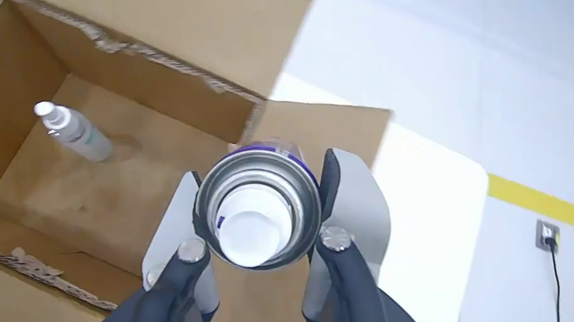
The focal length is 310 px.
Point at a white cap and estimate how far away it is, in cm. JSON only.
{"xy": [255, 219], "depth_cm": 8.4}
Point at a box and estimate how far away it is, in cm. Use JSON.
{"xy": [13, 244], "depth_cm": 29.6}
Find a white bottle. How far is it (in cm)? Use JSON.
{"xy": [66, 125], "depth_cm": 30.5}
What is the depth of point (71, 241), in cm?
37.8
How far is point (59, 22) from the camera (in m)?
0.30
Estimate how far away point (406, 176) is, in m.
0.48
